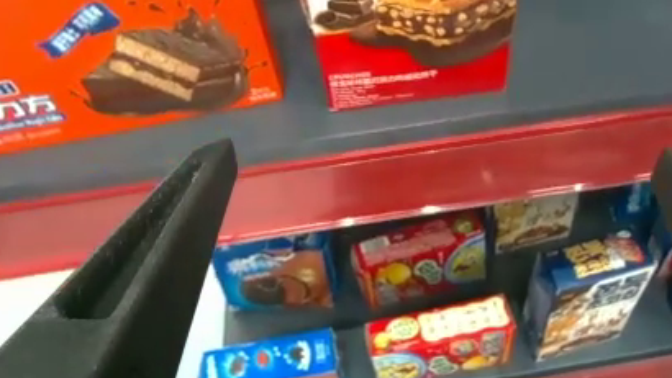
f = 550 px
- i need the depth for the orange box @ (428, 344)
Report lengths in millimetres. Just the number.
= 539
- What is the length of the orange box @ (428, 344) at its widest or tallest, whichever is longer, in millimetres? Just the number.
= 146
